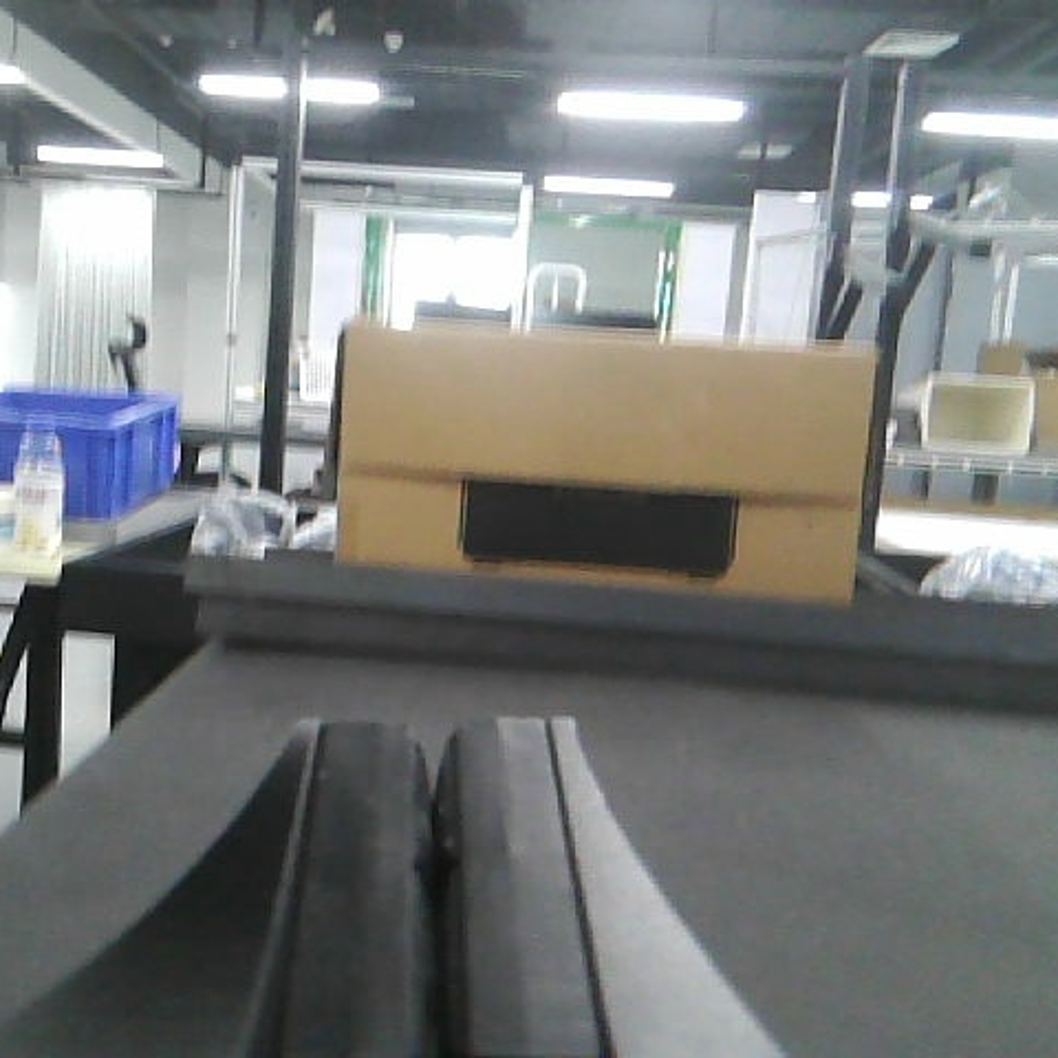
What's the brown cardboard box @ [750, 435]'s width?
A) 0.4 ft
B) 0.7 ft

B

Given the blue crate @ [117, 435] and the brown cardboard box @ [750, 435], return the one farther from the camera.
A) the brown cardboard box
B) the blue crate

B

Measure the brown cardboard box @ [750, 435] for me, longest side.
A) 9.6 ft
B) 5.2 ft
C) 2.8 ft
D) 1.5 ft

D

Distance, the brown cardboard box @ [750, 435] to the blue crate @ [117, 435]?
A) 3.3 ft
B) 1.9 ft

A

